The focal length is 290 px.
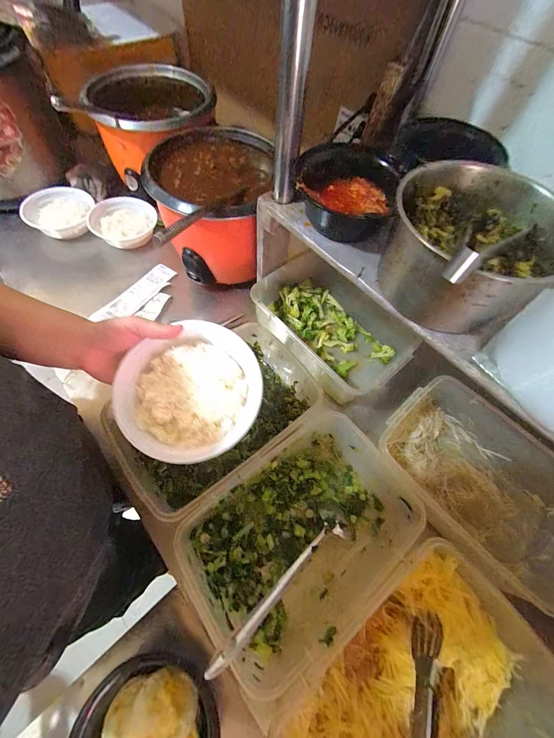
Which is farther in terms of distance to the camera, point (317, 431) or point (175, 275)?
point (175, 275)

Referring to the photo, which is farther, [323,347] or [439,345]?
[323,347]

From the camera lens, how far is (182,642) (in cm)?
41.8

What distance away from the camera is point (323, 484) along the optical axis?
0.501 metres

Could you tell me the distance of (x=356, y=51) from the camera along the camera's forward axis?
1.993ft

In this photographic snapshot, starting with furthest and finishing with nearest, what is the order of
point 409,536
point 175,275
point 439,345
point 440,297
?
1. point 175,275
2. point 409,536
3. point 439,345
4. point 440,297

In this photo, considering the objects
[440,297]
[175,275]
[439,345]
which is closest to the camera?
[440,297]

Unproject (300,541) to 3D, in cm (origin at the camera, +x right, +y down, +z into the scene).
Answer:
(3.7, 27.4, 45.5)

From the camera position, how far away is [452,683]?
0.390m

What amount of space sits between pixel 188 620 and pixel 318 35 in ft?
3.795

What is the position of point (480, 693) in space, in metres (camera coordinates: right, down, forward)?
(0.263, 0.421, 0.372)

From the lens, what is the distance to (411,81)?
52.1 centimetres

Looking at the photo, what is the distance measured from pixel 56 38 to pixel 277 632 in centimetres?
132.3

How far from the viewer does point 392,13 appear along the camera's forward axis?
0.541m

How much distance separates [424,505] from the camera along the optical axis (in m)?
0.426

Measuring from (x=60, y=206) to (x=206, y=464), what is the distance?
0.773 metres

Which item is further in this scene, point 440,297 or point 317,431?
point 317,431

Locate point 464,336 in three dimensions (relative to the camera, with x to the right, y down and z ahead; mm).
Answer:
(235, -41, 359)

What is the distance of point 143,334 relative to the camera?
1.127 feet

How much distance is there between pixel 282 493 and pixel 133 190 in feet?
2.642

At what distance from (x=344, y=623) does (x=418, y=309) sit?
0.388 metres

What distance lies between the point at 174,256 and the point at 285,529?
65.5 centimetres

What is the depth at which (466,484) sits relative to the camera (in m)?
0.518
